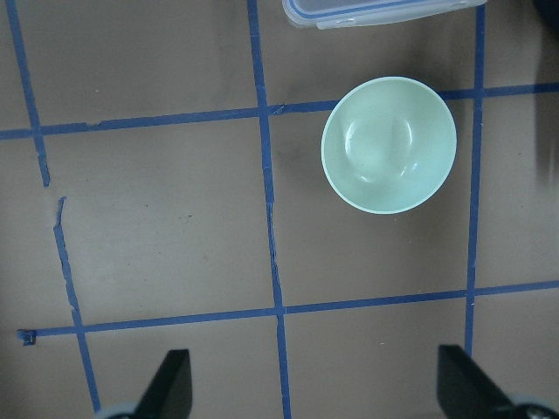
<question>How far is the green bowl near (389,135) from the end of the gripper fingers, in inches? Digits only.</question>
<answer>13.4</answer>
